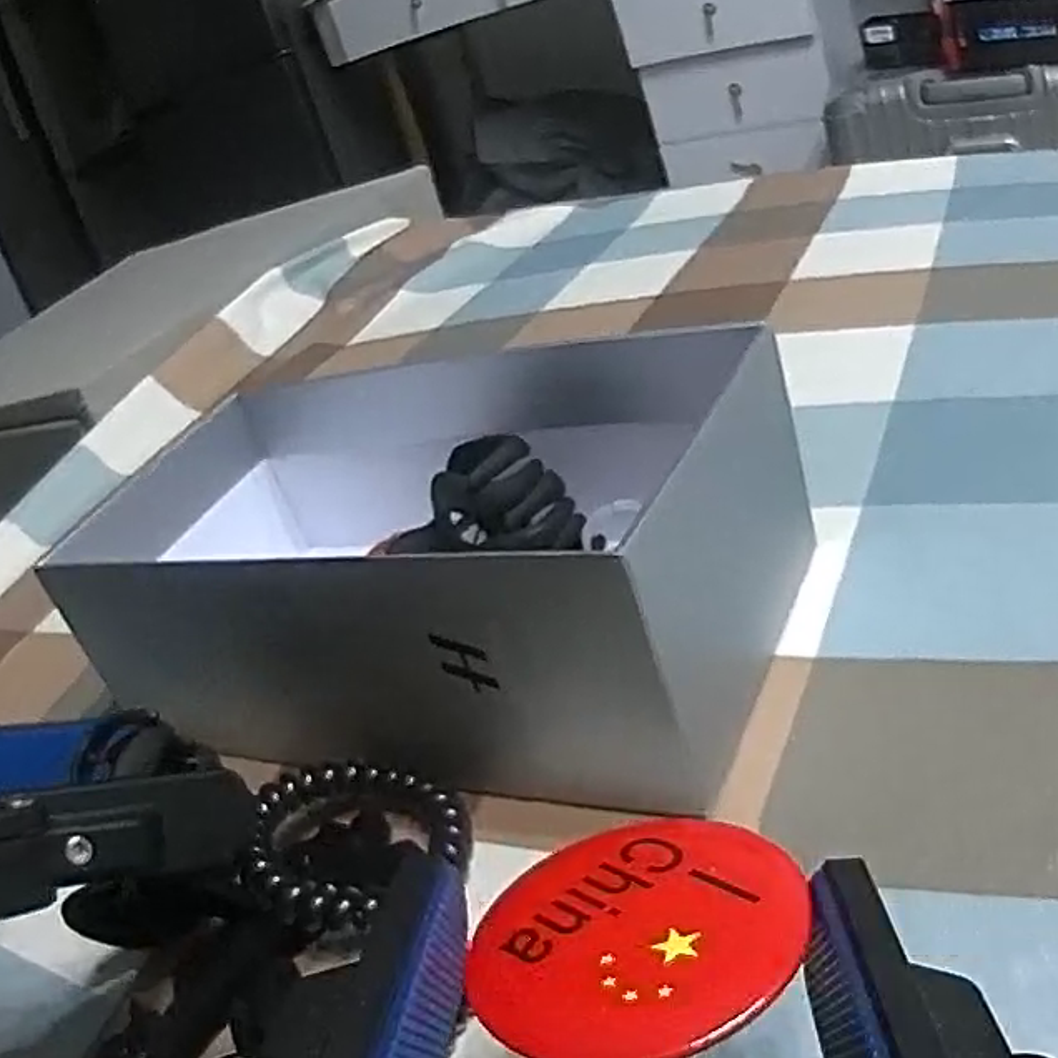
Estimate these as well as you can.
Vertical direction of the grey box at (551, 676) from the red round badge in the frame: up
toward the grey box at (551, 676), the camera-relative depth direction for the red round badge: farther
